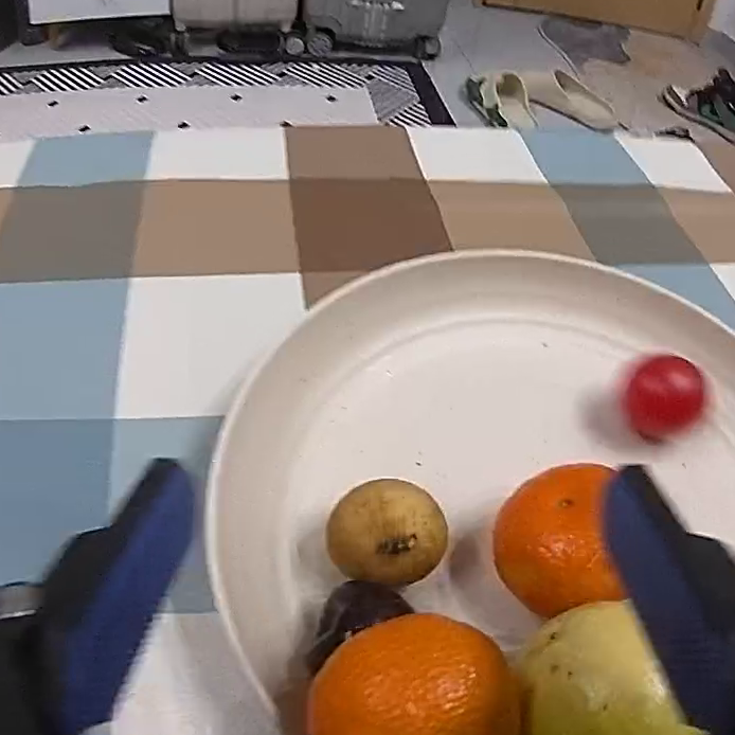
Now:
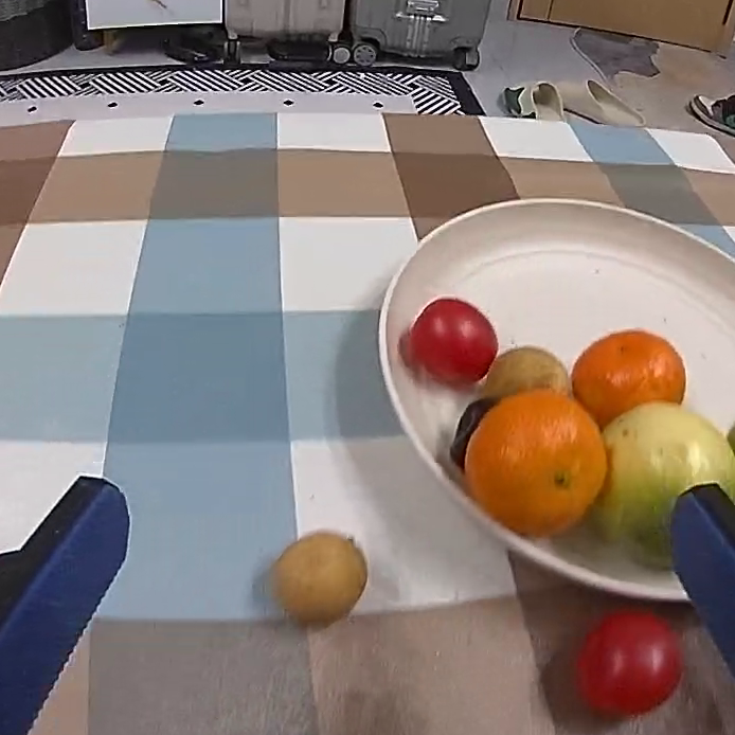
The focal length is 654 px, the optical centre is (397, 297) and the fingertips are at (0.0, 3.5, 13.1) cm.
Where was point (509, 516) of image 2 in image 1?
out of view
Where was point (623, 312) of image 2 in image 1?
[578, 400]
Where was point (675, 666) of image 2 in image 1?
out of view
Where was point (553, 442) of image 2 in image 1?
[431, 722]
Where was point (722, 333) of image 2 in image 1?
[712, 430]
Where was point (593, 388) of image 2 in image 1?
[522, 560]
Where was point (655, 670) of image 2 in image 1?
out of view
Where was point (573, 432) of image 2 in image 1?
[466, 691]
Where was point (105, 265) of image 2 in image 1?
out of view
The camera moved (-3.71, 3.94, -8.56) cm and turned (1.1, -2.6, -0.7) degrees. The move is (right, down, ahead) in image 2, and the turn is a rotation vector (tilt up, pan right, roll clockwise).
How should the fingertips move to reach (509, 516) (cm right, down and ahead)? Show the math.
Same point in image 1: out of view, so can't triangulate
Depth: about 19.3 cm
Right of the camera: about 3.5 cm
Down from the camera: about 6.8 cm
From the fingertips = (right, down, depth) - fingertips = (3.5, 6.8, 19.3) - (0.0, 3.5, 13.1) = (3.5, 3.3, 6.2) cm
Between the fingers? no
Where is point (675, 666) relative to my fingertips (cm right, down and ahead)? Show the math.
Same point in image 1: out of view, so can't triangulate
Depth: about 16.7 cm
Right of the camera: about 8.7 cm
Down from the camera: about 11.6 cm
From the fingertips = (right, down, depth) - fingertips = (8.7, 11.6, 16.7) - (0.0, 3.5, 13.1) = (8.7, 8.1, 3.6) cm
Between the fingers? no
